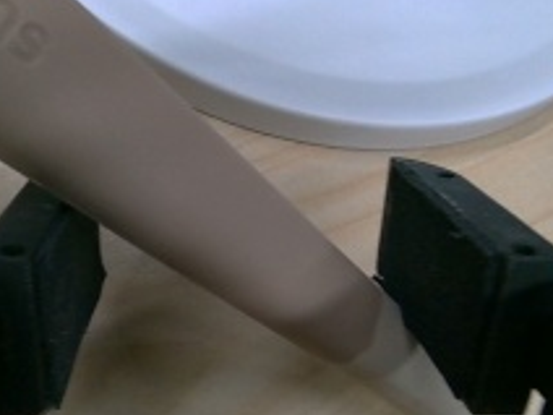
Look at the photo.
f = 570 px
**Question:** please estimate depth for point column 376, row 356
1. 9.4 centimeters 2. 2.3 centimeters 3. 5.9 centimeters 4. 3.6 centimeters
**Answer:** 1.

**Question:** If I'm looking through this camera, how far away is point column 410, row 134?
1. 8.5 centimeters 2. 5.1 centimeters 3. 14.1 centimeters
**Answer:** 3.

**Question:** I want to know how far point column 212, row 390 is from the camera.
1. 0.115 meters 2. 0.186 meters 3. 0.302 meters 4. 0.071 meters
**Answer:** 1.

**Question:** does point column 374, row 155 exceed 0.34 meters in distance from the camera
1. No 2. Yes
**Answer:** 1.

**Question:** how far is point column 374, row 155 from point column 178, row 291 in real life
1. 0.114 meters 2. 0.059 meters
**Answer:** 2.

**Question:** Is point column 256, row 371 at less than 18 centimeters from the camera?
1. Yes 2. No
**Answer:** 1.

